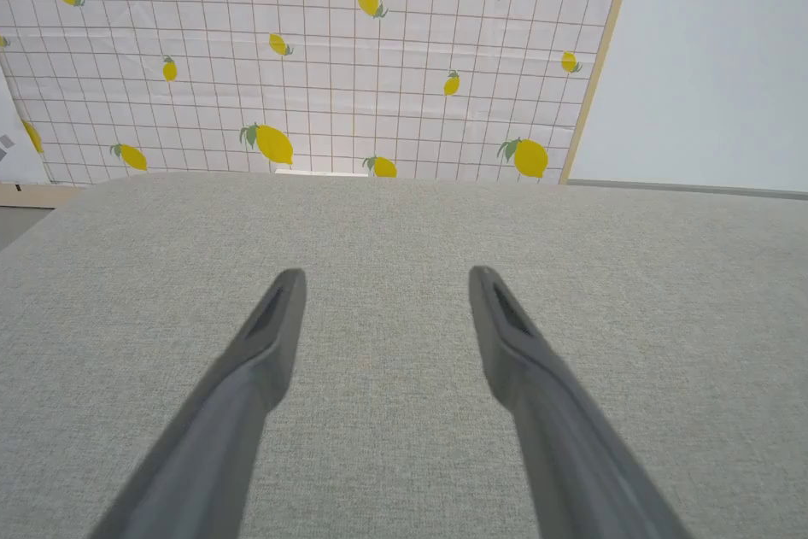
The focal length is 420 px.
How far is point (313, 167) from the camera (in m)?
0.911
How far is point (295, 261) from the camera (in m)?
0.307
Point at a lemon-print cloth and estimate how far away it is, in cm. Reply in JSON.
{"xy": [400, 68], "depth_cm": 79.8}
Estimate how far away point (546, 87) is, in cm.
80.7
